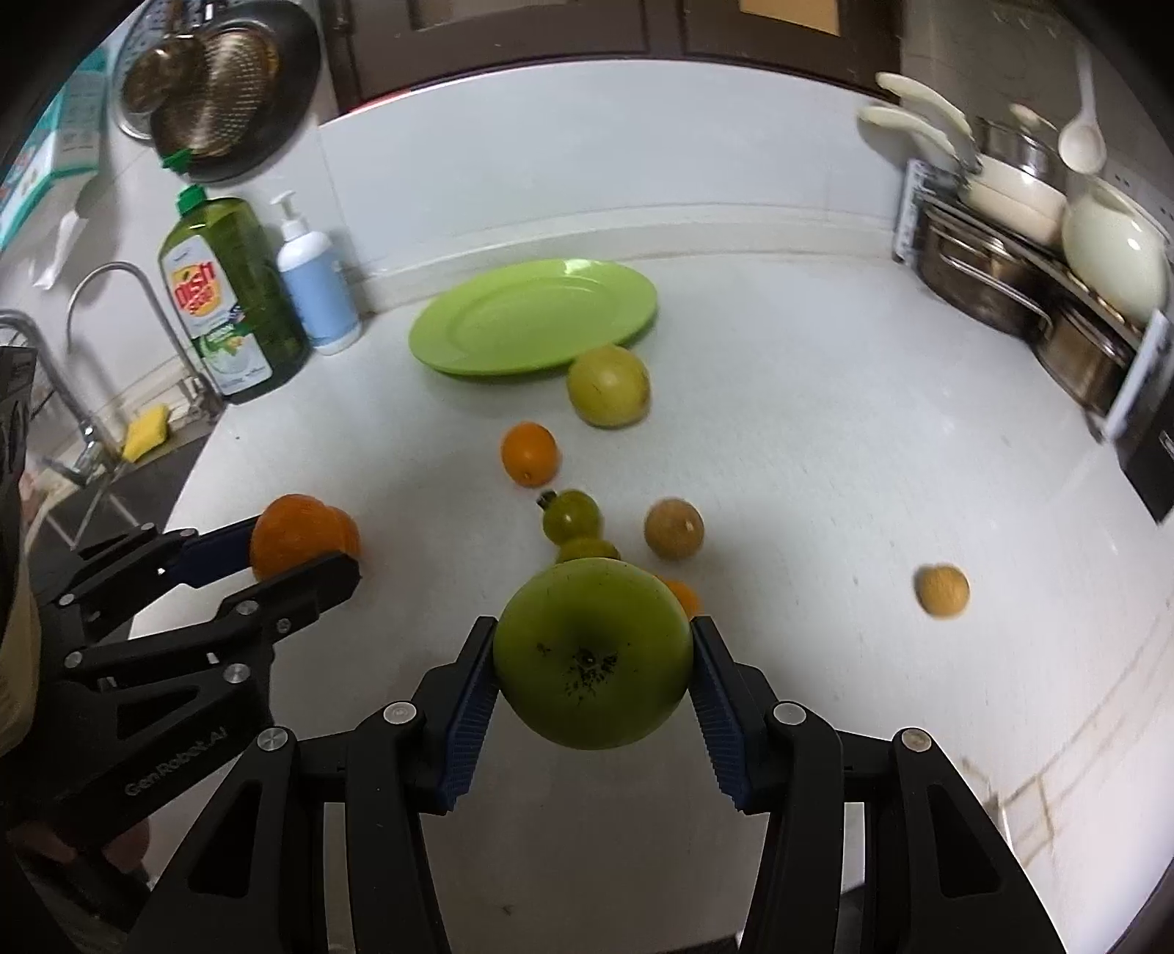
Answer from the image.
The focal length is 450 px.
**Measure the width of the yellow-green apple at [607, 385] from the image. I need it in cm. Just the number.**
4.8

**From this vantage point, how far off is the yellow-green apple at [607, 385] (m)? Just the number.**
0.251

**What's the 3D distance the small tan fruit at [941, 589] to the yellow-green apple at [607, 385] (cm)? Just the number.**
20.9

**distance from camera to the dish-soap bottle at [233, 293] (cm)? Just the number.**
29.2

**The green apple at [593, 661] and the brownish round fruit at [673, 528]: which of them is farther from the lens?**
brownish round fruit

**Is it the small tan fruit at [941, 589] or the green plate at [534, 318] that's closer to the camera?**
small tan fruit

